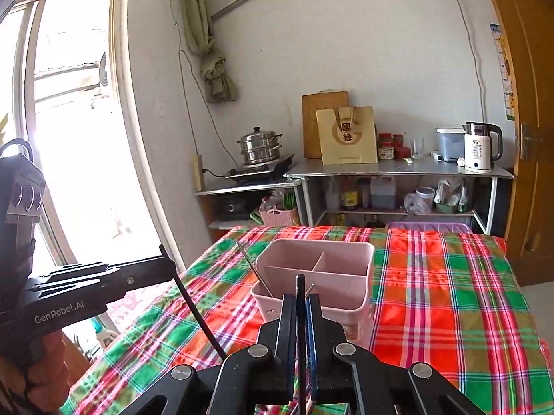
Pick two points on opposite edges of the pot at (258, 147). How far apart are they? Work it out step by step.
True span ≈ 23.3 cm
Edges: (240, 148), (278, 141)
Apparent span = sqrt((278 - 240)^2 + (148 - 141)^2) = 39 px
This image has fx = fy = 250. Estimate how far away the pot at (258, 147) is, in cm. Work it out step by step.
Depth = focal length * true span / apparent span = 250 * 23.3 / 39 = 149.4 cm
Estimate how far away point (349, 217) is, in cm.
162.9
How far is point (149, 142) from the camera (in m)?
1.141
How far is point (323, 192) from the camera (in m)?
1.549
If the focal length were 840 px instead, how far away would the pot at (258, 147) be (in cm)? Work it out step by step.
Depth = focal length * true span / apparent span = 840 * 23.3 / 39 = 501.8 cm
